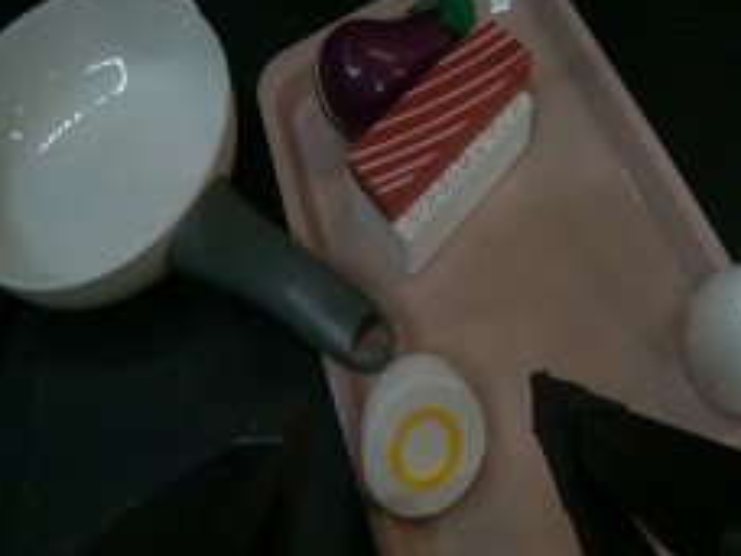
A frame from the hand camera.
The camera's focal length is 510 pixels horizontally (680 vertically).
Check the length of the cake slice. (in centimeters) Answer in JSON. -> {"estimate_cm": 7.5}
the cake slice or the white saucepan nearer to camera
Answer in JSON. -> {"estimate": "cake slice"}
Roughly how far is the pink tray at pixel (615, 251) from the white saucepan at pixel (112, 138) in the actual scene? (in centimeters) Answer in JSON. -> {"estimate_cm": 21.9}
